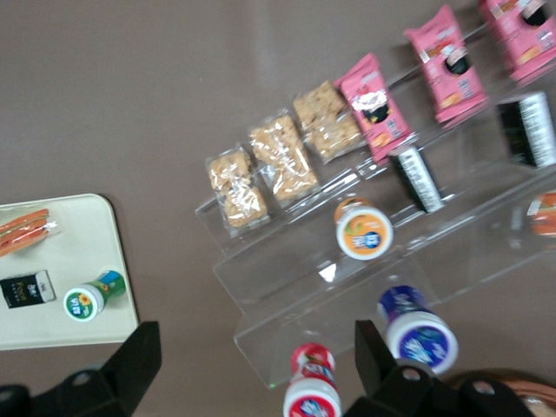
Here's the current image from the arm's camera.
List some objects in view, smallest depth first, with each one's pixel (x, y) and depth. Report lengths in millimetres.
1. red and white bottle: [312, 392]; 319 mm
2. orange and white bottle: [364, 232]; 347 mm
3. pink snack packet: [526, 29]; 385 mm
4. pink snack packet: [456, 88]; 404 mm
5. pink snack packet: [384, 127]; 423 mm
6. wrapped biscuit bar: [329, 129]; 449 mm
7. wrapped biscuit bar: [277, 144]; 462 mm
8. wrapped biscuit bar: [241, 203]; 477 mm
9. clear acrylic display stand: [289, 278]; 542 mm
10. white tray: [87, 244]; 571 mm

